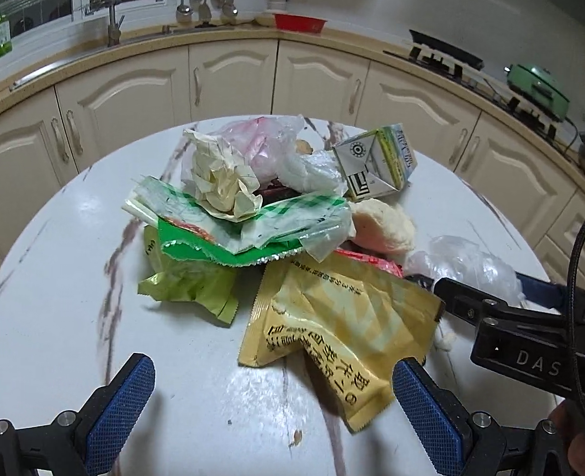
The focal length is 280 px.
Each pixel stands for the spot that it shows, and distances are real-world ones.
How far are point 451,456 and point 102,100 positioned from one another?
883 mm

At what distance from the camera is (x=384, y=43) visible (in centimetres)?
121.5

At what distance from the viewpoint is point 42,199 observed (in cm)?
56.0

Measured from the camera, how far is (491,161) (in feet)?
2.51

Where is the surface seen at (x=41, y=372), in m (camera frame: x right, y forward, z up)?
(-0.182, 0.131, -0.089)

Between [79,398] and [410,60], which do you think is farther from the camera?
[410,60]

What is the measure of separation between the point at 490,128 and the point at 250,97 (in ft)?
2.89

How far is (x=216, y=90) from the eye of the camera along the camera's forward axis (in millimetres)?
901

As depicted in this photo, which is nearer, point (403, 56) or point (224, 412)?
point (224, 412)

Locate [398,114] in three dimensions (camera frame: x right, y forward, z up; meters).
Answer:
(0.374, 0.904, 0.443)

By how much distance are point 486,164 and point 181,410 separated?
1.03 metres

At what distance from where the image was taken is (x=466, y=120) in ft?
2.48

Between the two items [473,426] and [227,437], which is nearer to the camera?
[473,426]

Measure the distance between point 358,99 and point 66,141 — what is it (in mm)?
951

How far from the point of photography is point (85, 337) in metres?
0.16

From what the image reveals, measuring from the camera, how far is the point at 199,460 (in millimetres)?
122

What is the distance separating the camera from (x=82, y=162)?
2.055 feet
